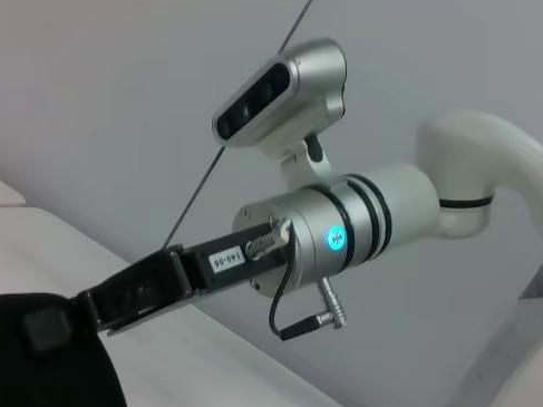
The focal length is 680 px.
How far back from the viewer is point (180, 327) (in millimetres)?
722

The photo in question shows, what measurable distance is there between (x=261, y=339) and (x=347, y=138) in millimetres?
267

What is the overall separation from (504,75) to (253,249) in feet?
1.637

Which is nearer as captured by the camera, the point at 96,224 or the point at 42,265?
the point at 42,265

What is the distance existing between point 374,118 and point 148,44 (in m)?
0.291

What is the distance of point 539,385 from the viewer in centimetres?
195.6

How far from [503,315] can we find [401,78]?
302 millimetres

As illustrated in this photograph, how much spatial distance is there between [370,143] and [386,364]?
10.52 inches

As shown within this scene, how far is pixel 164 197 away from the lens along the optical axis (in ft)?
2.798

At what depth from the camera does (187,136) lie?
0.846 m

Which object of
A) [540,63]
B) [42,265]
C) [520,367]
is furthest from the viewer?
[520,367]

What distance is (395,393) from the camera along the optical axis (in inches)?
32.56

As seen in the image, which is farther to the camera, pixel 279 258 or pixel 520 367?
pixel 520 367

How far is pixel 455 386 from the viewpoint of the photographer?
819 mm

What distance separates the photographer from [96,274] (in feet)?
2.368

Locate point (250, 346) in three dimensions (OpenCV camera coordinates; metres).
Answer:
(-0.025, 0.171, 0.808)

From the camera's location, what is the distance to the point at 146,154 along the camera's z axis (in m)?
0.852

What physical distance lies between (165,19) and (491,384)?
1.554 m

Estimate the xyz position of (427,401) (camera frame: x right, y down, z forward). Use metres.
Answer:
(0.186, 0.238, 0.823)

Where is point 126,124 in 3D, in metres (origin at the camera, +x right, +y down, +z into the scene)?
(-0.183, -0.100, 0.853)

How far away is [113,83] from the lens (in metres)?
0.852

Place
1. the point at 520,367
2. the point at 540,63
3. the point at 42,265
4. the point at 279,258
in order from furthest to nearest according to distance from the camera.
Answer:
the point at 520,367 → the point at 540,63 → the point at 42,265 → the point at 279,258

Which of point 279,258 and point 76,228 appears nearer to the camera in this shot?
point 279,258
